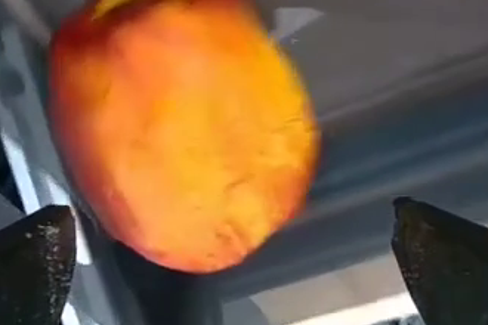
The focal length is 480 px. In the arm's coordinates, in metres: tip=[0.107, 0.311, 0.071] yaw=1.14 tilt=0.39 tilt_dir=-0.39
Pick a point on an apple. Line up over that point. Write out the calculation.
Apple: at (182, 127)
Spot straight below the gripper: (235, 150)
Offset right in the image: about -0.014 m
Offset up in the image: about 0.006 m
Image right, in the arm's axes = (cos(yaw), sin(yaw)) = (cos(1.14), sin(1.14)) = (0.418, 0.909)
Image up, in the arm's axes = (-sin(yaw), cos(yaw)) = (-0.909, 0.418)
Move = offset right * image right + offset up * image up = -0.014 * (0.418, 0.909) + 0.006 * (-0.909, 0.418) = (-0.011, -0.010) m
New position = tip + move = (0.107, 0.311) + (-0.011, -0.010) = (0.096, 0.301) m
Distance to move = sqrt((-0.011)^2 + (-0.010)^2) = 0.015 m
Lined up before the move (within 0.02 m)? 0.015 < 0.02, so yes
